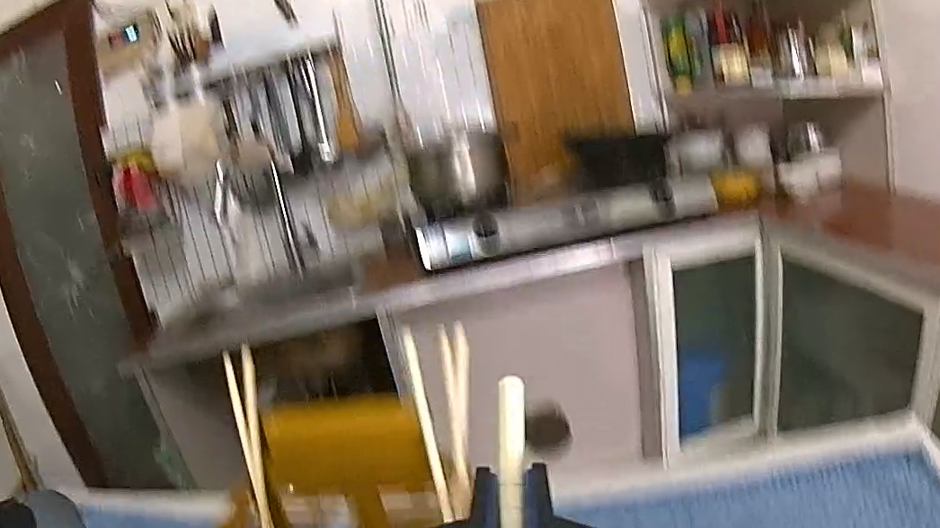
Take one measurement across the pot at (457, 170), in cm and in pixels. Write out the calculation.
Real size: about 23.3 cm
Edge pixels: (409, 182), (506, 161)
Size in the image = sqrt((506 - 409)^2 + (182 - 161)^2) = 99 px
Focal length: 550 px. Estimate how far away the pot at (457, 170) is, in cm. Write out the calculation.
Distance from the camera = focal length * real size / size in the image = 550 * 23.3 / 99 = 129.4 cm
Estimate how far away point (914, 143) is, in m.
1.178
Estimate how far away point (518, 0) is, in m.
1.427
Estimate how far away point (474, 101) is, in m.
1.527
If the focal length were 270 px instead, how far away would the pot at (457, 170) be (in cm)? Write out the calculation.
Distance from the camera = focal length * real size / size in the image = 270 * 23.3 / 99 = 63.5 cm
